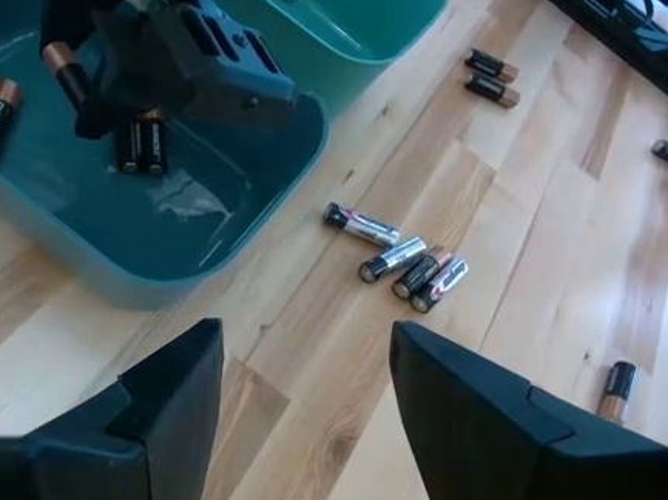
1. Moving leftward in the image from the copper-tipped battery located at (482, 62), is the gripper heading away from or toward the dark copper-ended battery located at (5, 94)?
[A] away from
[B] toward
[B] toward
2. If a cloth were dragged sideways across the view toward the left, which would be the final one it met, the dark copper-ended battery located at (5, 94) or the silvery-grey battery located at (406, 253)?
[A] the silvery-grey battery
[B] the dark copper-ended battery
[B] the dark copper-ended battery
3. Would turning the camera right swing it toward or away from the copper-tipped battery located at (482, 62)?
[A] toward
[B] away from
[A] toward
4. Splitting the photo into two halves along a vertical line through the gripper, is the silvery-grey battery located at (406, 253) missing from the right or left part?
[A] left
[B] right
[A] left
5. Were the darker teal bin located at (145, 232) exchanged with an item placed at the very middle of the picture, in which direction, right or left, would the item be carried?
[A] right
[B] left
[B] left
